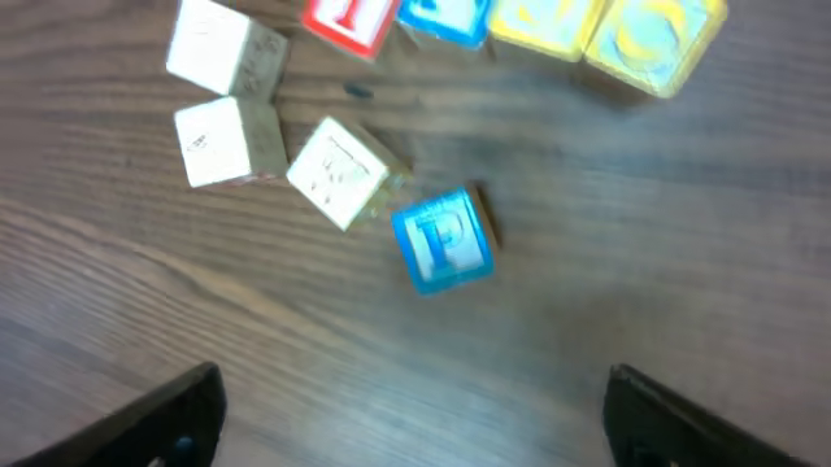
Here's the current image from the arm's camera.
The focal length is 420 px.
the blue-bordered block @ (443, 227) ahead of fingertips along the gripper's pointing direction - 6.1 cm
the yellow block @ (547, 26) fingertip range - 11.2 cm
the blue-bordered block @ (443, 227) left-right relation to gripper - Right
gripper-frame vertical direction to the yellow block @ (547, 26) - Up
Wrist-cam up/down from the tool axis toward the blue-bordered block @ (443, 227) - Up
